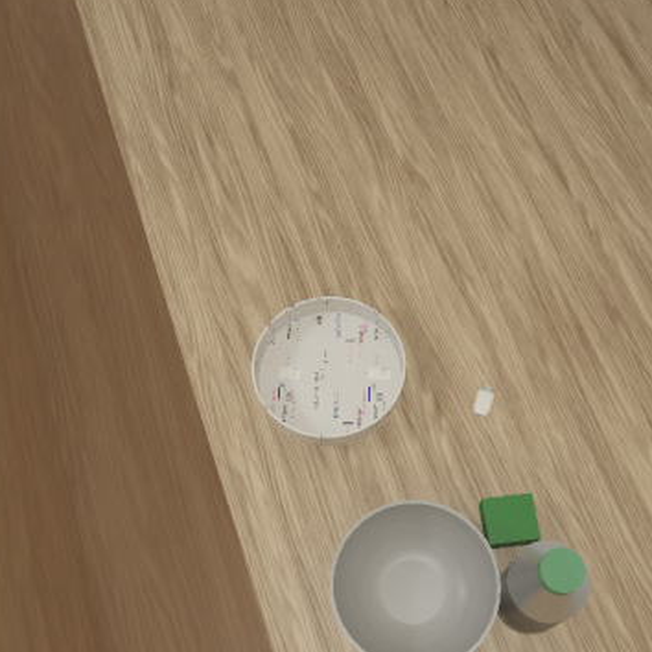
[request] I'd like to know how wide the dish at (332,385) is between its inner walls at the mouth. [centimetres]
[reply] 13.1
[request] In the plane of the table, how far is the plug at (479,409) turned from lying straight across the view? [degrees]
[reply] 70
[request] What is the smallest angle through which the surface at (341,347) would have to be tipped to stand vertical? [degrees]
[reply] 90
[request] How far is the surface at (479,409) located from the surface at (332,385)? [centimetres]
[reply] 13.3
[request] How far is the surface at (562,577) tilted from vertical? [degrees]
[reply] 90
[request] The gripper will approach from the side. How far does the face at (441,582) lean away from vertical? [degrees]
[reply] 87
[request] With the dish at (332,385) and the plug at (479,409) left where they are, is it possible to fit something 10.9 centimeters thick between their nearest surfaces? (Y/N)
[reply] N
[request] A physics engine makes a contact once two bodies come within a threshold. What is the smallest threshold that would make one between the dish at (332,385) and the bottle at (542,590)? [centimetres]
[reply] 16.1
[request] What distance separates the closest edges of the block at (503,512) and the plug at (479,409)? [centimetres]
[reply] 7.7
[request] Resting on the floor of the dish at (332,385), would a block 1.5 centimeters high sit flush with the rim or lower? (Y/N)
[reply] Y
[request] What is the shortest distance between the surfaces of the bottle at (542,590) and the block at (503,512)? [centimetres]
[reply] 1.5
